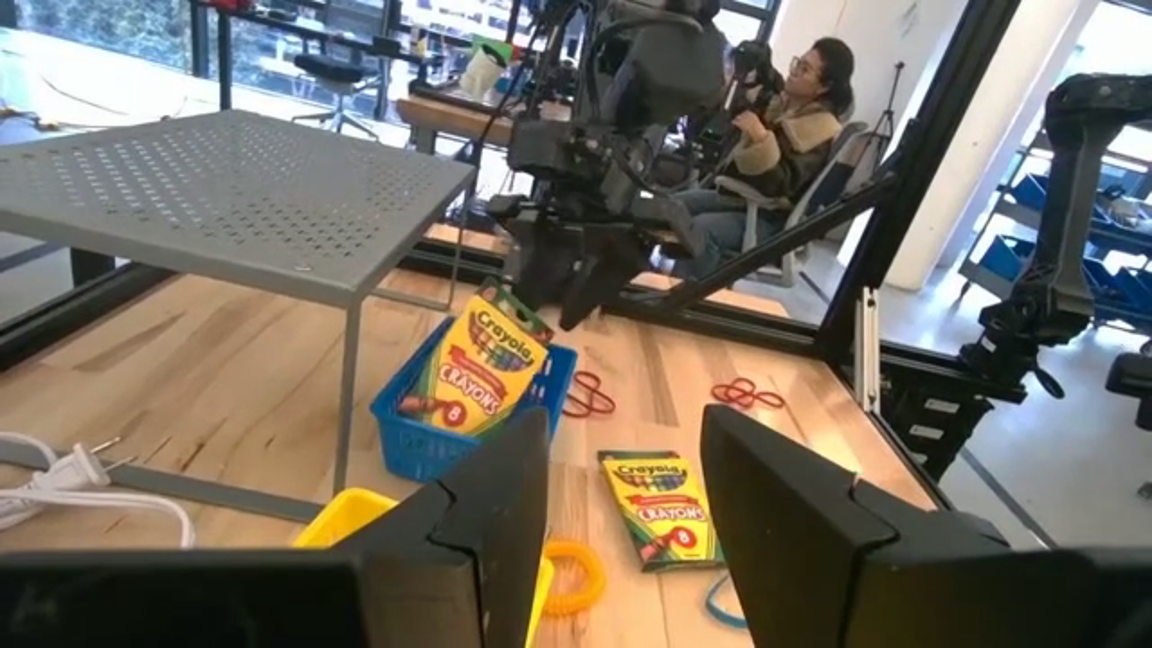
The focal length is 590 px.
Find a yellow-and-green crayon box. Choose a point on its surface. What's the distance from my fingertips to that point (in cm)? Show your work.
Where the fingertips would meet: at (634, 431), depth ≈ 11.0 cm
Yellow-and-green crayon box: at (490, 357), depth ≈ 40.2 cm
Forward = object depth − fingertip depth = 40.2 − 11.0 = 29.2 cm
Right of the fingertips ≈ -7.2 cm
Down from the fingertips ≈ 0.0 cm
Straight-line distance = √(forward² + right² + down²) = √(29.2² + (-7.2)² + 0.0²) = 30.1 cm
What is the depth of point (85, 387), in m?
0.392
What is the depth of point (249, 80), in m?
3.546
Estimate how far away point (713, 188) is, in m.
2.285
